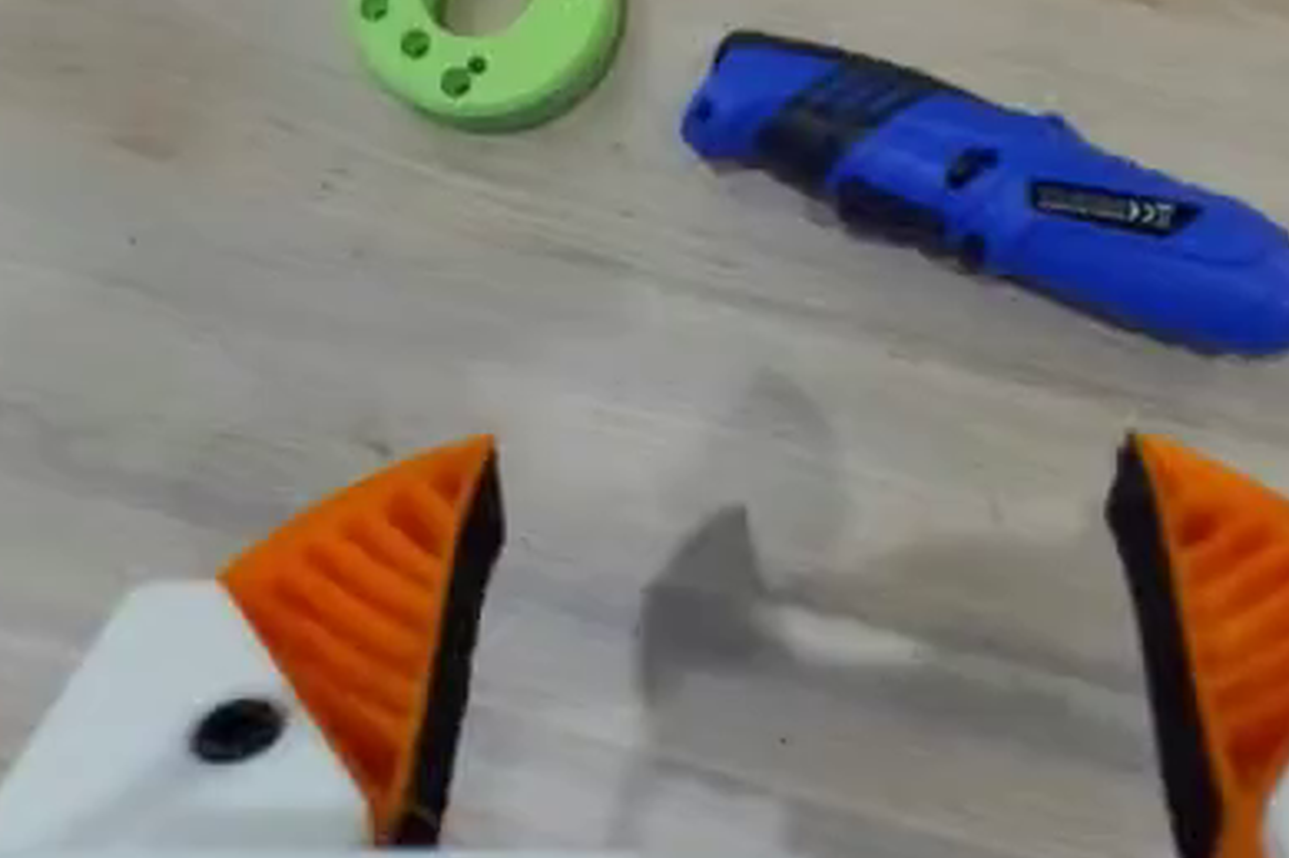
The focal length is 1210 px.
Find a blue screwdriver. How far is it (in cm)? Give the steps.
Position in the image: (952, 173)
Edge pixels: (1016, 279), (1070, 126)
Apparent span = √((1070 − 1016)² + (279 − 126)²) = 162 px
True span ≈ 4.9 cm
Distance = focal length × true span ÷ apparent span = 1210 × 4.9 ÷ 162 = 36.6 cm
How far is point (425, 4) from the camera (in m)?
0.402
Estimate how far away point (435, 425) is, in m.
0.402
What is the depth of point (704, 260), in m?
0.407
